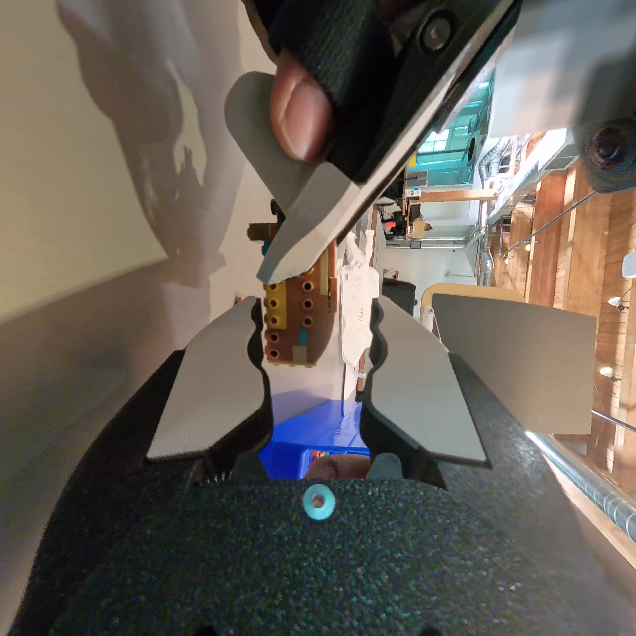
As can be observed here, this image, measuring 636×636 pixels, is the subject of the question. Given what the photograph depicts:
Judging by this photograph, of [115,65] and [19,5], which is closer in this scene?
[19,5]

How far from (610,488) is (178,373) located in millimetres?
3668

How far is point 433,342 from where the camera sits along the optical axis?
9.7 cm

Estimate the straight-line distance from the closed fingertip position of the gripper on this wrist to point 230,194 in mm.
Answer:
89

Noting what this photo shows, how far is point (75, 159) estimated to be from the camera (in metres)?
0.09

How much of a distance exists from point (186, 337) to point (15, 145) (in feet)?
0.30

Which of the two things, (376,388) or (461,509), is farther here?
(376,388)

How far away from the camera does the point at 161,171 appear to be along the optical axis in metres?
0.12

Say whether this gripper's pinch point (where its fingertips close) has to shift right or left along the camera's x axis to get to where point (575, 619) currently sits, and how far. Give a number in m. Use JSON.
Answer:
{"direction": "right", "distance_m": 0.039}

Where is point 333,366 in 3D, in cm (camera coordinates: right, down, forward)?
(2.6, 8.2, 45.3)

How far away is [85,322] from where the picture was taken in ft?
0.32

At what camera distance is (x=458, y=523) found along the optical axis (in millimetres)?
47

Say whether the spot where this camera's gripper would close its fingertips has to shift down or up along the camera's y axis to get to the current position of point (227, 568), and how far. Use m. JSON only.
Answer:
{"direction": "down", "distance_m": 0.049}

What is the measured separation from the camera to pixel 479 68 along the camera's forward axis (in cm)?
8.5

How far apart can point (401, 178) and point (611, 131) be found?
4.43 m

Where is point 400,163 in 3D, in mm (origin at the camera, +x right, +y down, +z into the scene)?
(39, -74, 127)

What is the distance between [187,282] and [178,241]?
20 millimetres

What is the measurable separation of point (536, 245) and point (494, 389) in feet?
19.00

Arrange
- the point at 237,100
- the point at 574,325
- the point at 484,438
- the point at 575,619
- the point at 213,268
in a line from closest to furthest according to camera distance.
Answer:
the point at 575,619
the point at 484,438
the point at 237,100
the point at 213,268
the point at 574,325

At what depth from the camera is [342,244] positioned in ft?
1.40

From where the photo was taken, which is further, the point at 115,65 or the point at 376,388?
the point at 115,65

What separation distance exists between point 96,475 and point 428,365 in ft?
0.29

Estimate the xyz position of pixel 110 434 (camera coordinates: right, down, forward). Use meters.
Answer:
(-0.050, 0.028, 0.064)

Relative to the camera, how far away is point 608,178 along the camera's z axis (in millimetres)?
109

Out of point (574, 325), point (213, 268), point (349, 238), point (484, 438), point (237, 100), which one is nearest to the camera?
point (484, 438)

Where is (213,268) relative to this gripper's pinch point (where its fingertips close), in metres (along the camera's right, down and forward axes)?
(-0.061, -0.019, 0.012)

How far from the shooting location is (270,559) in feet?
0.14
